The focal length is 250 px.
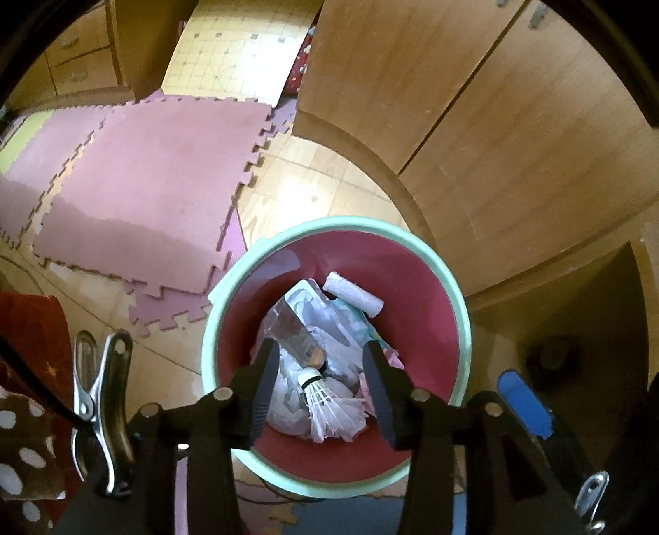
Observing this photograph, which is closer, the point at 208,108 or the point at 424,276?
the point at 424,276

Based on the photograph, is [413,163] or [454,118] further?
[413,163]

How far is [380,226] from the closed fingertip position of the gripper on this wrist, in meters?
0.136

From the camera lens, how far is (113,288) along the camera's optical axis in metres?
0.367

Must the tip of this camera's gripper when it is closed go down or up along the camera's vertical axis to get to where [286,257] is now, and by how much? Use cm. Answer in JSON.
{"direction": "up", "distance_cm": 5.5}

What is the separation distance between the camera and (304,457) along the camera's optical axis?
19.5cm

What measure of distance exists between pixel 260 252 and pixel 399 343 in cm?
22.7

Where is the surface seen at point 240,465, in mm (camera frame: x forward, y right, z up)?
(330, -137, -322)

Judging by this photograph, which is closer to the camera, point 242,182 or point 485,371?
point 485,371

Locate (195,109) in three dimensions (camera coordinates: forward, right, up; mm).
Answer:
(528, -352, 481)

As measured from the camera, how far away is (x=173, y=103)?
0.523m

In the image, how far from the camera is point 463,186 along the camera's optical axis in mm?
334

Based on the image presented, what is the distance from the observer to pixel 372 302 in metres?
0.314

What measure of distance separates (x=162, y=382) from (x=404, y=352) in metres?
0.395

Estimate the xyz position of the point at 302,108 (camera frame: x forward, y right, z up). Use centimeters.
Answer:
(48.0, -4.0, 39.4)

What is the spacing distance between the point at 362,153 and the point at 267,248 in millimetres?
451

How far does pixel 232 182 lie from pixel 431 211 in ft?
1.312

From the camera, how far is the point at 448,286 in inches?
8.92

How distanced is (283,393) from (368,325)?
15.1 cm

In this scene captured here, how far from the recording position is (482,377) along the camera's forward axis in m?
0.352

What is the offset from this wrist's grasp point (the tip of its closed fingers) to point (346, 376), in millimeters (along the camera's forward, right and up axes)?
(150, 32, -81)

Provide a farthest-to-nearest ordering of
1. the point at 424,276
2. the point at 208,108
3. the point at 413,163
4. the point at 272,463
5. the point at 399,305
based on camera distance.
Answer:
the point at 208,108 > the point at 413,163 > the point at 399,305 > the point at 424,276 > the point at 272,463

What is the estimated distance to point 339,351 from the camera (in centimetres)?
27.2

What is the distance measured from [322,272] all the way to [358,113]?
13.87 inches

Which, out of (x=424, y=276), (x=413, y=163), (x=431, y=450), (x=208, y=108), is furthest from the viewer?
(x=208, y=108)

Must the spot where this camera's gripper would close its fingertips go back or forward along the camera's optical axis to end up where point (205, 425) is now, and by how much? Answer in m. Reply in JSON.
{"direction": "back", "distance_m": 0.067}

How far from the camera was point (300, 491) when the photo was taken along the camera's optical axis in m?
0.135
